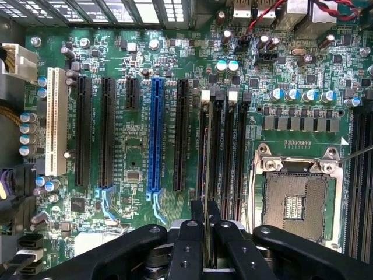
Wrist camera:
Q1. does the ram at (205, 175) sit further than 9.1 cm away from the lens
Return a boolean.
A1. true

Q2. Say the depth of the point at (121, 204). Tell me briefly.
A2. It's roughly 19.4 cm from the lens.

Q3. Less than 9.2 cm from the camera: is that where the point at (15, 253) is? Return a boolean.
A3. false

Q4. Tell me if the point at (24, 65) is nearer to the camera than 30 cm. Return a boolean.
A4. true

